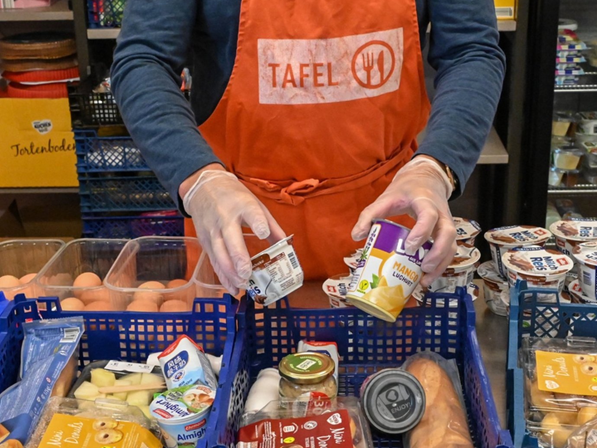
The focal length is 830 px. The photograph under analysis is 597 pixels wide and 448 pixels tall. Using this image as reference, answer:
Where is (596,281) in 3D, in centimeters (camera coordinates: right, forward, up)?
(55, 153, -11)

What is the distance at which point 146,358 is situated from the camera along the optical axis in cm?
138

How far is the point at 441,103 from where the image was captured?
4.81 feet

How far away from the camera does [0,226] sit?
369 centimetres

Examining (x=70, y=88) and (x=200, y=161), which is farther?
(x=70, y=88)

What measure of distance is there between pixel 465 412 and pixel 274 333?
33cm

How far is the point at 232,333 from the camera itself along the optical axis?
1274mm

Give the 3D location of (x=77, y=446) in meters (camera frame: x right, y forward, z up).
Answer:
(-0.29, 1.07, -0.29)

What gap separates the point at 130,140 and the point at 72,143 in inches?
17.1

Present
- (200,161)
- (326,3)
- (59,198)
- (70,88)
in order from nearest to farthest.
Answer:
(200,161) < (326,3) < (70,88) < (59,198)

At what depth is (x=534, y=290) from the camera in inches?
54.0

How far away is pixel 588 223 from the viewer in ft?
5.71

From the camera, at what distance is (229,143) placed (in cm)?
169

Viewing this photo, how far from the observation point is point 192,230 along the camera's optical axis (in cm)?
184

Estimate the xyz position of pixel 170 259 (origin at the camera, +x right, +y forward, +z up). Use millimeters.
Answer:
(-274, 1777, -76)

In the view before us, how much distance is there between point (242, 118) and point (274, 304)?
1.47ft

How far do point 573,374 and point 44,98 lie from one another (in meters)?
2.52

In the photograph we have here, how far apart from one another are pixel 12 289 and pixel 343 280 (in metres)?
0.62

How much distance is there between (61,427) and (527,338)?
76 cm

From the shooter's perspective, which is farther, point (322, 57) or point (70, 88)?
point (70, 88)

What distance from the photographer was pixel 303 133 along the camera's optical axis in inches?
64.4

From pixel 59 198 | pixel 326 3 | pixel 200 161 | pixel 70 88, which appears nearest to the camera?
pixel 200 161

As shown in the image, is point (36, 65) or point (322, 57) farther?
point (36, 65)
